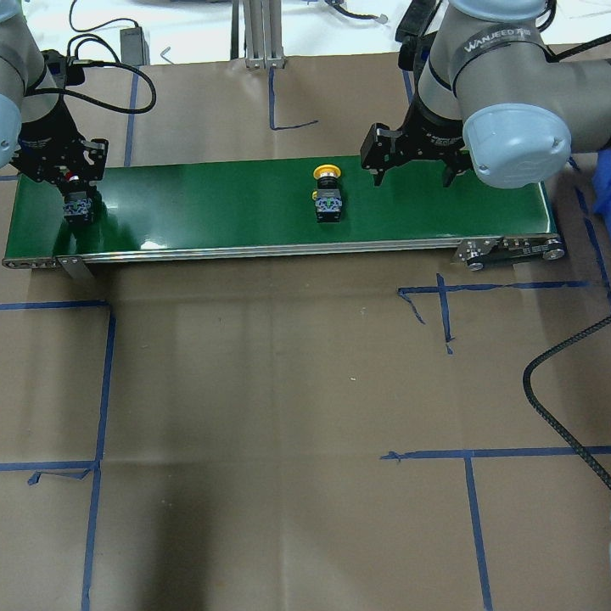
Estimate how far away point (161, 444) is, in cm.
80.2
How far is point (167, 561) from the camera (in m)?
0.743
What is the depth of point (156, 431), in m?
0.806
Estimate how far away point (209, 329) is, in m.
0.868
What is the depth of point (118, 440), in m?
0.808
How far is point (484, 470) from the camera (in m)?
0.768
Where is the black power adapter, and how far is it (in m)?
(135, 50), 1.208 m
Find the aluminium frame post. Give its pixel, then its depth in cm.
(263, 25), 98.6 cm
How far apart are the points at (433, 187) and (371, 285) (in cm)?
16.8
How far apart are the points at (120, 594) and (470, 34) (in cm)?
71.8
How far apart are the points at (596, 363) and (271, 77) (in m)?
0.699
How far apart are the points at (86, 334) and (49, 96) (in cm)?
34.7
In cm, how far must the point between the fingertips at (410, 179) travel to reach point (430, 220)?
8.3
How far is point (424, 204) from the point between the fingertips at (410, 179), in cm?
8.4
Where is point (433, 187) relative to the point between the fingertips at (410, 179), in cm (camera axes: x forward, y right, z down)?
7.6, 5.3, -0.4
